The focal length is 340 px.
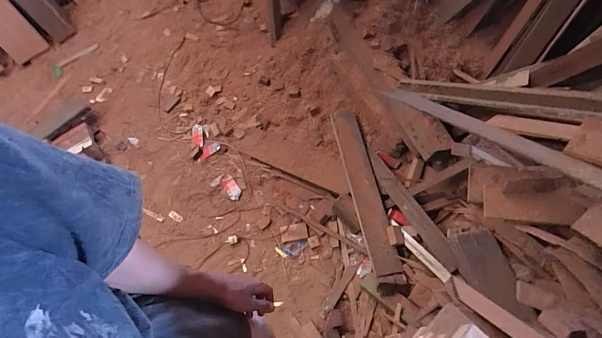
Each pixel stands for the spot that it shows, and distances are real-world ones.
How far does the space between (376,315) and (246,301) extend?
2.799 feet

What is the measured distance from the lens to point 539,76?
1.093 metres

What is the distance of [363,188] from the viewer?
58.32 inches

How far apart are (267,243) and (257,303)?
0.900 metres

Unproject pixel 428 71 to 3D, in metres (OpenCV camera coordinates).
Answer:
(0.589, -0.451, 1.553)

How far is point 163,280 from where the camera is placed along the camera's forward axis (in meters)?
0.456

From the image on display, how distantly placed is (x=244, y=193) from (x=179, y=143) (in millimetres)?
460

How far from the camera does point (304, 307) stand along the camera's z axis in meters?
1.345

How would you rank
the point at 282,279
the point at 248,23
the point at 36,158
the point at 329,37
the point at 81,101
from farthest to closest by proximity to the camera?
the point at 248,23
the point at 81,101
the point at 329,37
the point at 282,279
the point at 36,158

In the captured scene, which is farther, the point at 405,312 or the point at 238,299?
the point at 405,312

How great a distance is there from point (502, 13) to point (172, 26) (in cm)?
175.2

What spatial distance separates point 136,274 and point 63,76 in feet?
7.017

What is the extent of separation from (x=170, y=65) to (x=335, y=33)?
960mm

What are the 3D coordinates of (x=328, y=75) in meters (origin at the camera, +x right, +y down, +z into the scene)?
(0.147, -0.498, 1.786)

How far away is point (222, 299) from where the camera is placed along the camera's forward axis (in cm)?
54.0

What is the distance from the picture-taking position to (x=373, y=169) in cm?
149.7

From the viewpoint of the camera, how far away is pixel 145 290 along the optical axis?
1.451ft

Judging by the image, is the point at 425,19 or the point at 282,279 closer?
the point at 282,279

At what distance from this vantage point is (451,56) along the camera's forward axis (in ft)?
4.988

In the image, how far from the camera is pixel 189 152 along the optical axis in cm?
170.9

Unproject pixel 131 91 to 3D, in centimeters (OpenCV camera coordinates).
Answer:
(-94.5, -43.1, 187.2)

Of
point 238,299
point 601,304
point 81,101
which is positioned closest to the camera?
point 238,299

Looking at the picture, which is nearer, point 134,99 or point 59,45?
point 134,99
